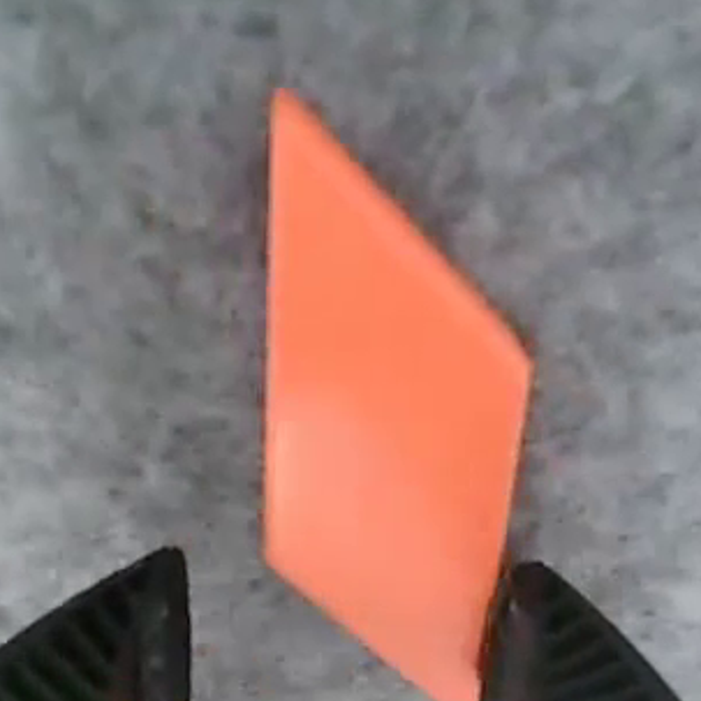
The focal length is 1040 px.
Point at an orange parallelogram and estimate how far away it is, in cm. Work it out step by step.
Location: (399, 380)
Opposite edges: (266, 401), (525, 406)
Size in pixels = √((525 − 266)² + (406 − 401)²) = 259 px
True size ≈ 2.7 cm
Distance from the camera = focal length × true size ÷ size in pixels = 1040 × 2.7 ÷ 259 = 10.8 cm
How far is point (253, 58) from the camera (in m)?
0.10
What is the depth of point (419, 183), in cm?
10.2
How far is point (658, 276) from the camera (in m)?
0.11
